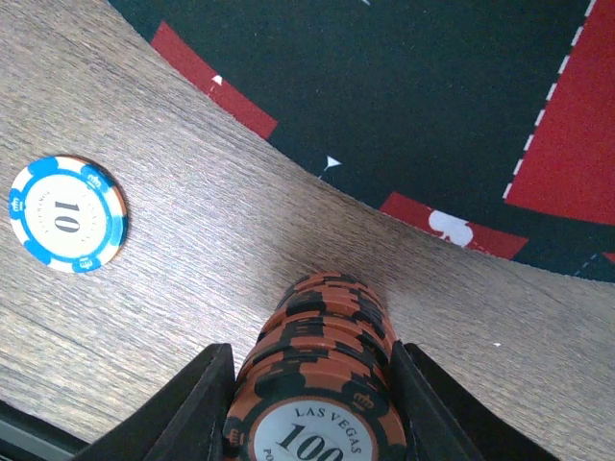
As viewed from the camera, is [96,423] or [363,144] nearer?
[363,144]

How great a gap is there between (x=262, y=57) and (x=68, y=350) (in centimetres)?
12.8

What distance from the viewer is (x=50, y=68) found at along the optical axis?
0.381 ft

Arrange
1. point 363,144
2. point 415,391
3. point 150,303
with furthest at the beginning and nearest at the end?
1. point 150,303
2. point 363,144
3. point 415,391

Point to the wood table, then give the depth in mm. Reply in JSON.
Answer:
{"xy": [174, 289], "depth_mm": 132}

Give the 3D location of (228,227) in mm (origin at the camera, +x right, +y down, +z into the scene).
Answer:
(-26, -1, 126)

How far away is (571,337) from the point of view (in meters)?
0.13

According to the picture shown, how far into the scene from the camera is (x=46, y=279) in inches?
5.29

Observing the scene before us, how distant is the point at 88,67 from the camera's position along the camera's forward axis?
0.12 m

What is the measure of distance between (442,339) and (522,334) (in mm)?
27

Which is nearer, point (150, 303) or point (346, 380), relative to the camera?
point (346, 380)

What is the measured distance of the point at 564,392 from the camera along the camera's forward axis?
0.438 ft

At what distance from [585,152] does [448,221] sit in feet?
0.14

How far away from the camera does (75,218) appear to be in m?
0.12

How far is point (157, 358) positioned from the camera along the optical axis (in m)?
0.14

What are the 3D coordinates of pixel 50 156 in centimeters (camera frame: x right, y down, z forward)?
(-8.5, -2.5, 12.3)

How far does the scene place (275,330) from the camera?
3.87 inches

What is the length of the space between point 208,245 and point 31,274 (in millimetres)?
67
